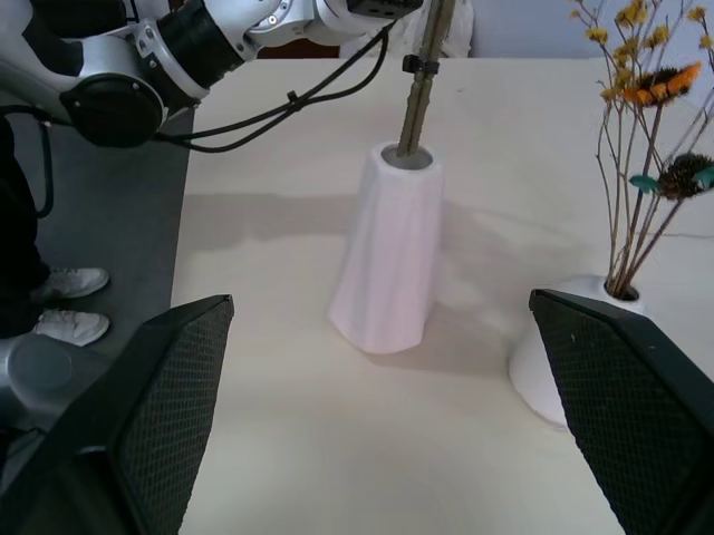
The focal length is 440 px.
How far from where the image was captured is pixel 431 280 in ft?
0.924

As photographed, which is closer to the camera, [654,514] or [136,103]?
[654,514]

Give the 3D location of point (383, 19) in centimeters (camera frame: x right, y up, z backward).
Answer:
(2.3, 15.9, -28.2)

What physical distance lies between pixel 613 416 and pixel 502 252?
0.364m

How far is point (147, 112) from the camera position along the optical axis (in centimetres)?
31.7

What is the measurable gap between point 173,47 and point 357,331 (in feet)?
0.780

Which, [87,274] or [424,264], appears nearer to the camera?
[424,264]

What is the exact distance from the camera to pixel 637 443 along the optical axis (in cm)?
6.7

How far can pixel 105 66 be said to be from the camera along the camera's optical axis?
11.72 inches

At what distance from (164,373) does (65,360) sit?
40.4 centimetres

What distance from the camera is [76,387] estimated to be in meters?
0.384

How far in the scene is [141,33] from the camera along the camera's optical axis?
308 mm

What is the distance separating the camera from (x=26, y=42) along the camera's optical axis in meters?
0.275

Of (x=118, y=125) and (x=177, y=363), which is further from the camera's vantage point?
(x=118, y=125)

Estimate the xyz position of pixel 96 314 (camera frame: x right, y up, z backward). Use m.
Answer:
(-0.696, -0.140, -1.205)

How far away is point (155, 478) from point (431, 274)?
0.231 meters

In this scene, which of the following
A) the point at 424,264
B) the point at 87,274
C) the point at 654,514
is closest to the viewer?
the point at 654,514

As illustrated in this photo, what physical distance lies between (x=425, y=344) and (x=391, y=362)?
0.033 meters

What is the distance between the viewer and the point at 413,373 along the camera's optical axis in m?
0.314

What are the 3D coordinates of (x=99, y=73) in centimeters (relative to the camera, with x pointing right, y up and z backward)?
(-16.8, 13.0, -29.5)

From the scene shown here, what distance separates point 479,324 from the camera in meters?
0.351

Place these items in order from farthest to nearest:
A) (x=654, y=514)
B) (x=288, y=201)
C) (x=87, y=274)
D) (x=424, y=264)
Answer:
(x=87, y=274), (x=288, y=201), (x=424, y=264), (x=654, y=514)

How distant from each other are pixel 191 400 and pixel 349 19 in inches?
10.91
